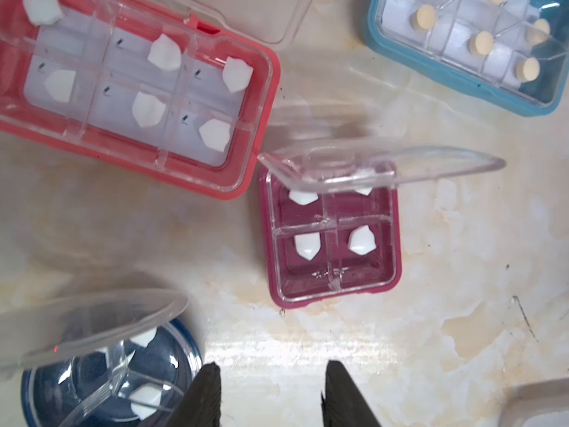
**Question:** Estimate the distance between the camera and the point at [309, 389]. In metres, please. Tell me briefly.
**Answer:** Close to 0.167 meters.

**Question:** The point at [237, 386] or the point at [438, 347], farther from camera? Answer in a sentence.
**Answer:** The point at [438, 347] is deeper.

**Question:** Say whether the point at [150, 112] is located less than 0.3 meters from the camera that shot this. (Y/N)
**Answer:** Y

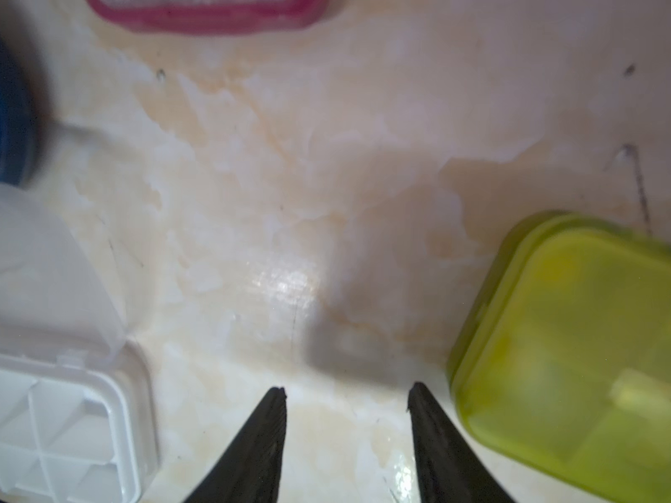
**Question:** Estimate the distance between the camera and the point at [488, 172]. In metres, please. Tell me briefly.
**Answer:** Close to 0.084 meters.

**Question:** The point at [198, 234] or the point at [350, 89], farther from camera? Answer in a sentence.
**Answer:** The point at [198, 234] is deeper.

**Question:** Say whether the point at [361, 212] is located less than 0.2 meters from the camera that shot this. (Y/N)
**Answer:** Y

